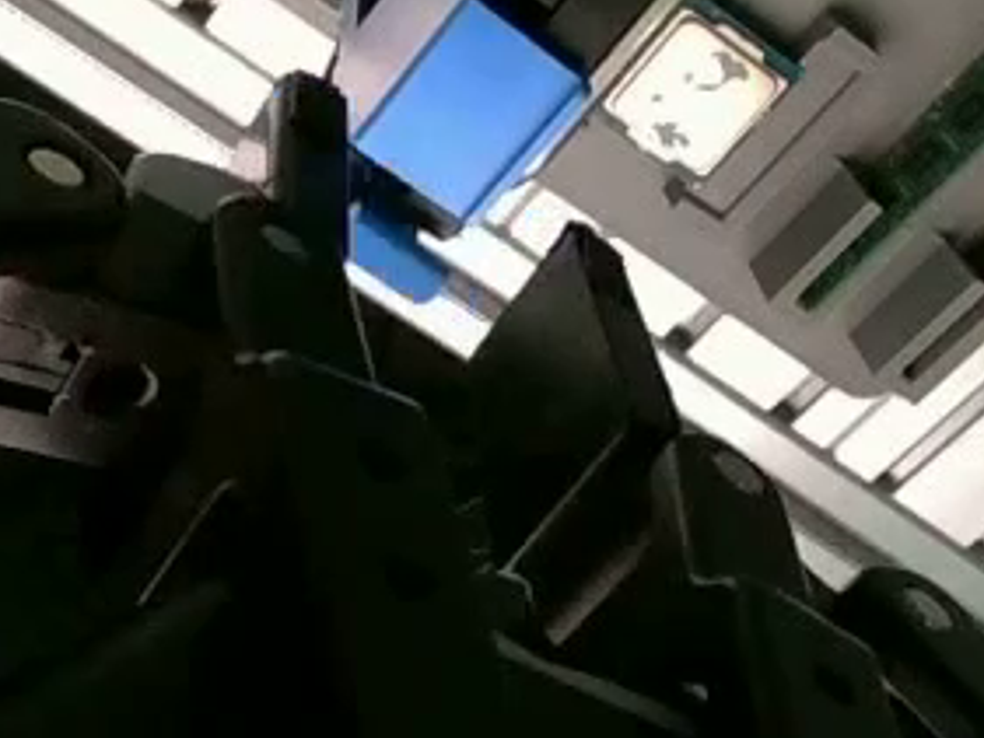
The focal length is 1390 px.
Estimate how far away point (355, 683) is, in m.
0.074
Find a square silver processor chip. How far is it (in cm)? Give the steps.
Position in the image: (702, 85)
Edges: (643, 150), (744, 38)
Apparent size = √((744 − 643)² + (150 − 38)²) = 151 px
Physical size ≈ 3.4 cm
Depth = focal length × physical size ÷ apparent size = 1390 × 3.4 ÷ 151 = 31.3 cm
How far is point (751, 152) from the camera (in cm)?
33.7
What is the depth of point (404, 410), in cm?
9.9
